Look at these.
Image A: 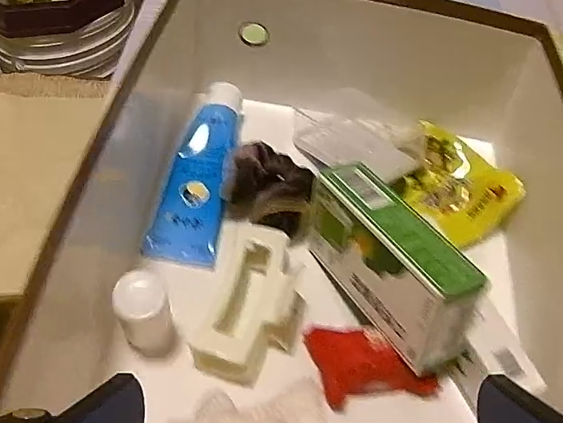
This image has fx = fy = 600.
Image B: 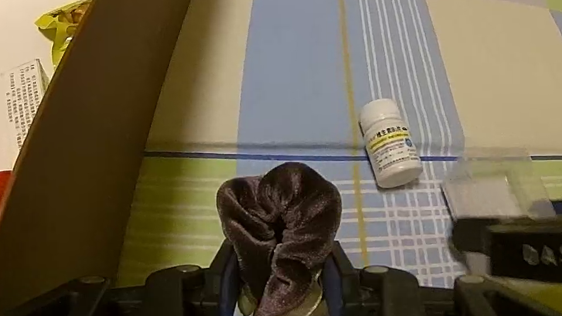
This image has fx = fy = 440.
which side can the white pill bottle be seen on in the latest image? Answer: right
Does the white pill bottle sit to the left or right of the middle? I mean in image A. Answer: left
